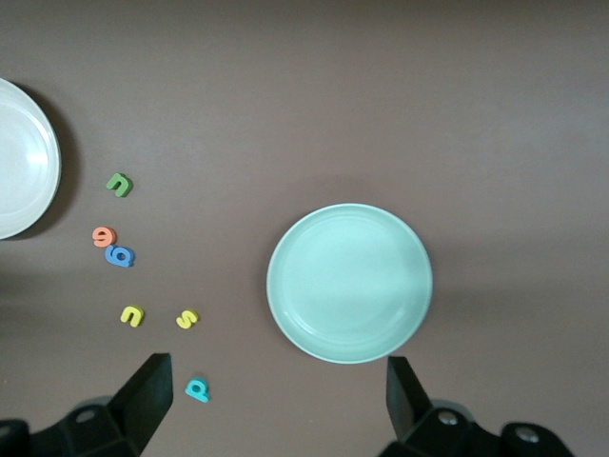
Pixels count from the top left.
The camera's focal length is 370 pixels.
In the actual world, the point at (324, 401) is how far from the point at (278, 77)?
42 centimetres
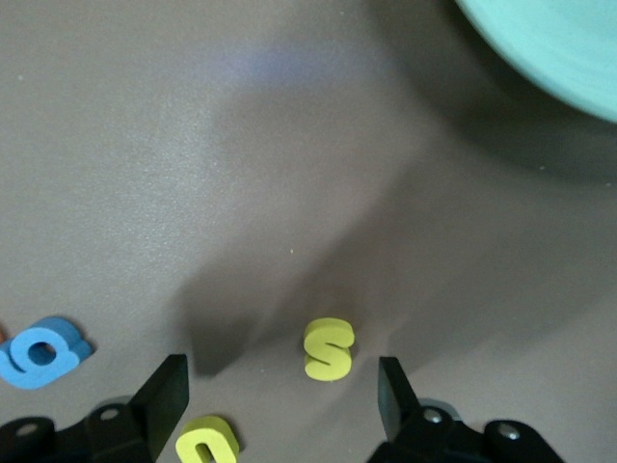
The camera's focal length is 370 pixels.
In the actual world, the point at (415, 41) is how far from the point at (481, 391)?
14 centimetres
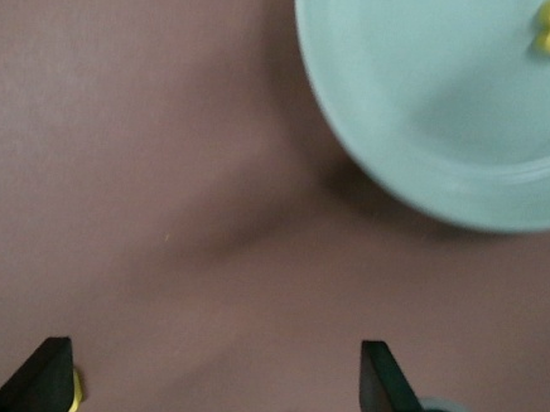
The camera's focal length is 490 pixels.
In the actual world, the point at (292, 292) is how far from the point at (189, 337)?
6 centimetres
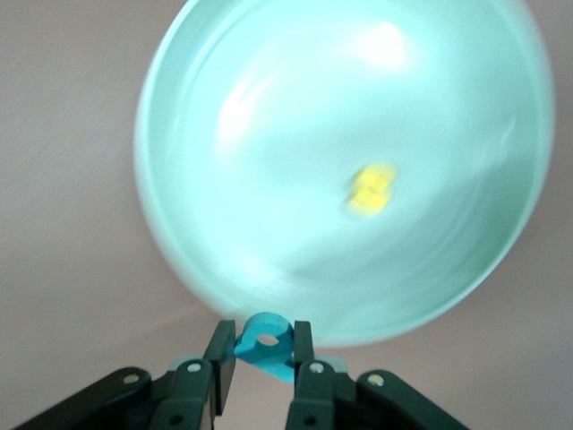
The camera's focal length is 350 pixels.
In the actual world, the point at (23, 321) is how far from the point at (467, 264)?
27 centimetres
